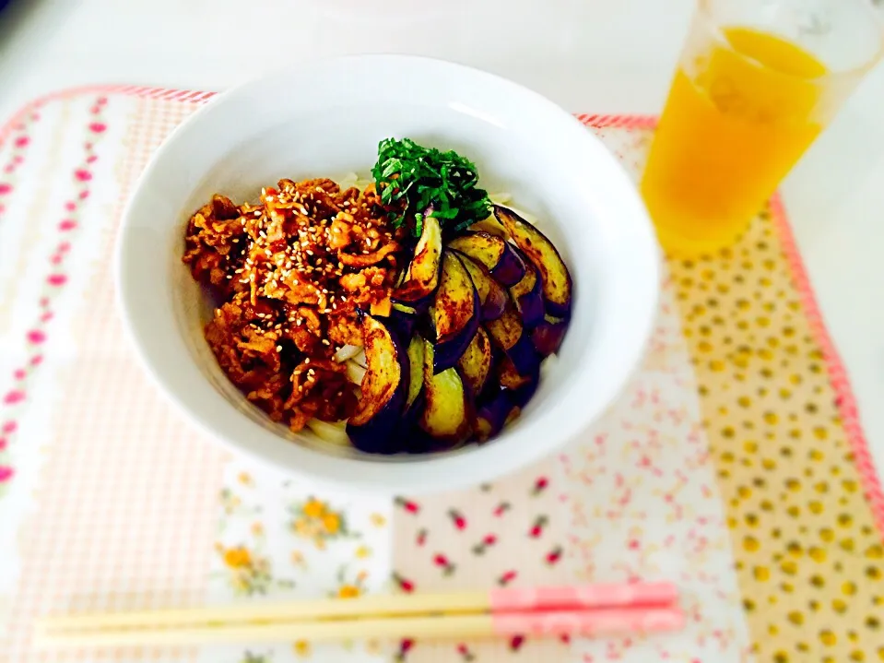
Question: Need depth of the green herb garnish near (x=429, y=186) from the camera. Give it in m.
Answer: Somewhere near 0.316 meters.

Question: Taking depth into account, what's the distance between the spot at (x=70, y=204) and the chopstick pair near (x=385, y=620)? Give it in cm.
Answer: That's roughly 24.1 centimeters.

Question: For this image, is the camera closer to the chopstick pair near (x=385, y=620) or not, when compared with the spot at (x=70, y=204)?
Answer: Yes.

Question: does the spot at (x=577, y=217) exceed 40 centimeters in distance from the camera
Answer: No.

